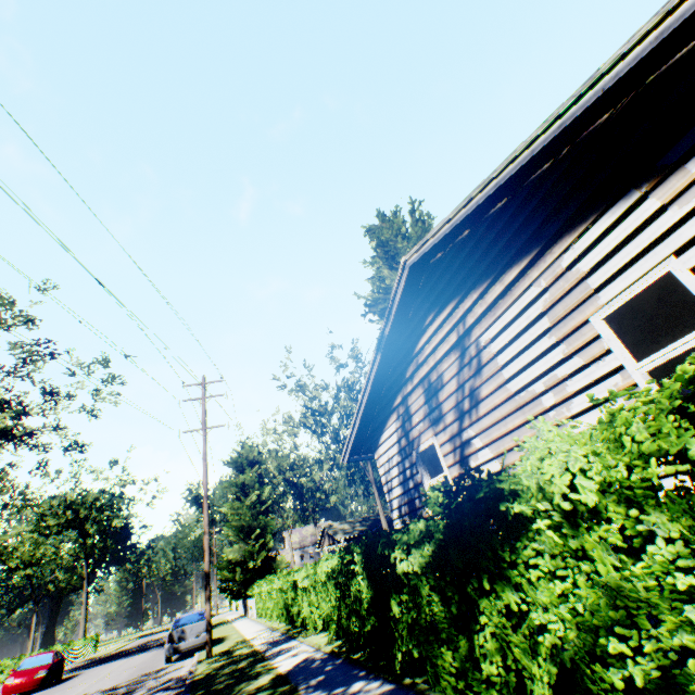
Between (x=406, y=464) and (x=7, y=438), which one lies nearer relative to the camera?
(x=406, y=464)

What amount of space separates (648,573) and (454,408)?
453 centimetres

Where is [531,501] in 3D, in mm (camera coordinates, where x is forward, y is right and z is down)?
(3270, 1732, 1446)

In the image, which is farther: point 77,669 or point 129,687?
point 77,669

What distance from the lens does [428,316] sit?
753 cm

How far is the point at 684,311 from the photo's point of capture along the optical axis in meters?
6.64

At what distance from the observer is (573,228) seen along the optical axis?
4.53 metres

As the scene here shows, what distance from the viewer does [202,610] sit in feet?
55.2

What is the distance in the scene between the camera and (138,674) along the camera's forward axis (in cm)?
1429

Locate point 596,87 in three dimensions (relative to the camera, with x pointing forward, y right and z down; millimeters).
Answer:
(3734, 2678, -2795)

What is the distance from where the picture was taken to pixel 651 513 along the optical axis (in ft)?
7.84

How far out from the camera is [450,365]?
22.6 feet

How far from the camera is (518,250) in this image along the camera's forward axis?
5332 millimetres

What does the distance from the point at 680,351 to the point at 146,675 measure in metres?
19.6

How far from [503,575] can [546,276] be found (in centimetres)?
379

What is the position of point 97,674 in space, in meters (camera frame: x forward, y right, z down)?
(18.42, -13.27, 17.36)

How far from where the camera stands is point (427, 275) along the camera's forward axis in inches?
296

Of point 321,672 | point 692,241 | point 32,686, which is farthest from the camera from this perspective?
point 32,686

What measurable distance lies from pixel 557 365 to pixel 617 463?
241 cm

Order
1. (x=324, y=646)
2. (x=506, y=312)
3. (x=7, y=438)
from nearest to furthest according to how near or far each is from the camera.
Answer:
(x=506, y=312) < (x=324, y=646) < (x=7, y=438)

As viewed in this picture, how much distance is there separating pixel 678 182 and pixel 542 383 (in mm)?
2705

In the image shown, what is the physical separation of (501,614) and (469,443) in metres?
3.17

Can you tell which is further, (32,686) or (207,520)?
(32,686)
